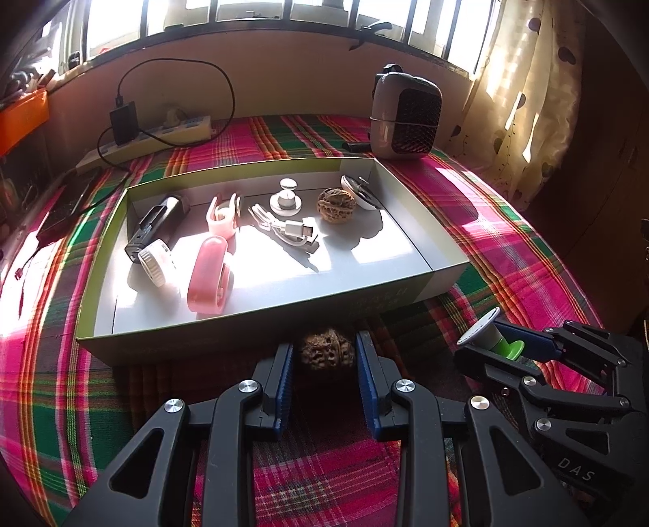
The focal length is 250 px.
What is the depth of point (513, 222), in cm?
28.4
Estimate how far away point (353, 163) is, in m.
0.228
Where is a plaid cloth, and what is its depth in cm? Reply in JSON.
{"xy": [507, 251], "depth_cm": 23.0}
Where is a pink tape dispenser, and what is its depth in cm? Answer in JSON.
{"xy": [209, 276], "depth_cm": 12.9}
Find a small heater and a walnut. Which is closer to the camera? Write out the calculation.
Small heater: at (406, 118), depth ≈ 27.2 cm
Walnut: at (327, 353), depth ≈ 10.6 cm
Comparison: 10.6 < 27.2
Closer: walnut
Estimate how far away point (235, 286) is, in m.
0.154
